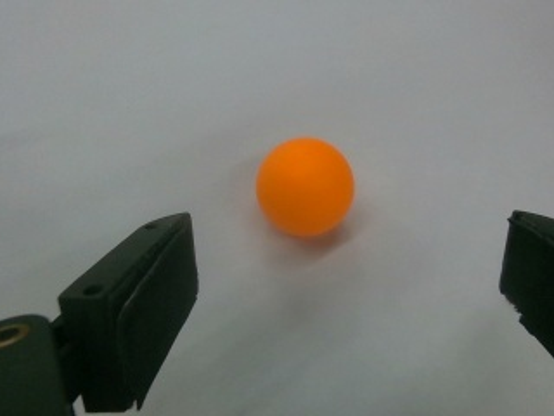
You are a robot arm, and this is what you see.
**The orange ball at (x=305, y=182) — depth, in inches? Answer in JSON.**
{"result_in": 5.4}

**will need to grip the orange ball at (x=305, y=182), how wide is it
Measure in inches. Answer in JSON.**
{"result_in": 1.4}

